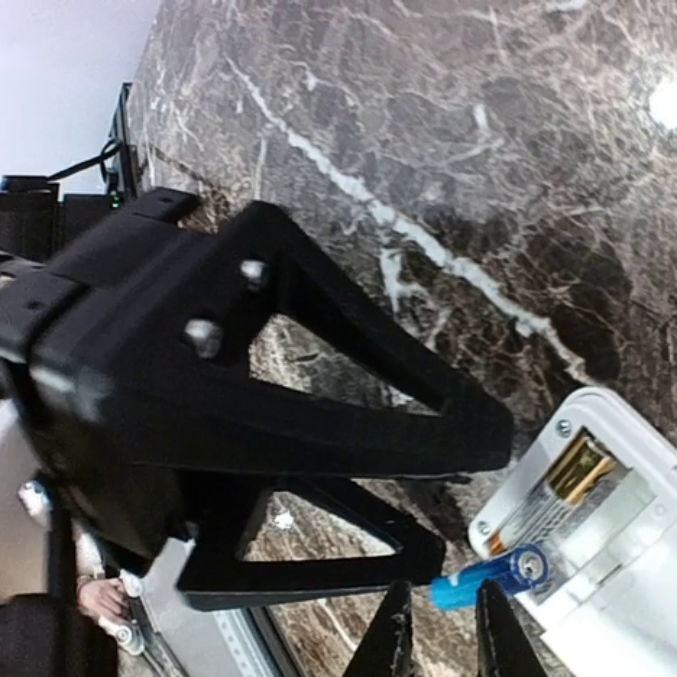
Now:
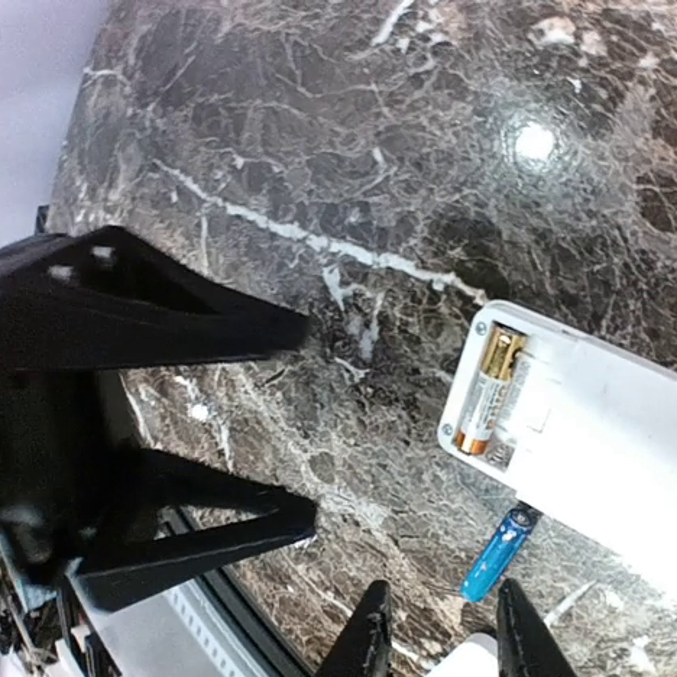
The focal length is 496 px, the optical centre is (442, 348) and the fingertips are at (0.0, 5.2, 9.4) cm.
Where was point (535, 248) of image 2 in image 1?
[675, 328]
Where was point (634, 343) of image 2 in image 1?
out of view
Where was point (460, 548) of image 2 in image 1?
[466, 630]
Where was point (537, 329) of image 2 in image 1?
[639, 459]
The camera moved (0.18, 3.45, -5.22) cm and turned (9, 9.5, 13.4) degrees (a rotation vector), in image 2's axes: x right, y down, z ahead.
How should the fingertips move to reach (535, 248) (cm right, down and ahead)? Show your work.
Match in image 1: (675, 328)
Lens distortion: significant, but it mostly cancels in the depth
With the camera's turn undone = (675, 328) rotated by (-9, -9.5, -13.4) degrees = (580, 363)
Disparity in y = 363 - 248 = 115 px
Pixels from centre = 363 - 348 = 15 px
Depth = (focal length · move down - pixels from centre · move ahead) / disparity = (496 · 3.45 - 15 · (-5.22)) / 115 = (1711.2 - (-78.3)) / 115 = 1789.5 / 115 = 15.6 cm
Right of the camera = (x - centre x) · depth / focal length = (535 - 442) · 15.6 / 496 = 2.9 cm
Down from the camera = (y - centre y) · depth / focal length = (248 - 348) · 15.6 / 496 = -3.1 cm
Offset = (right, down, depth) - fingertips = (2.9, -3.1, 15.6) - (0.0, 5.2, 9.4) = (2.9, -8.3, 6.2) cm
Between the fingers? no
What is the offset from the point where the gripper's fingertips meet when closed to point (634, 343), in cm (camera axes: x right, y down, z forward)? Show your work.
Match in image 1: out of view, so can't triangulate
Depth ≈ 14.3 cm
Right of the camera ≈ 5.8 cm
Down from the camera ≈ -0.2 cm
Offset = (right, down, depth) - fingertips = (5.8, -0.2, 14.3) - (0.0, 5.2, 9.4) = (5.8, -5.4, 4.9) cm
Between the fingers? no
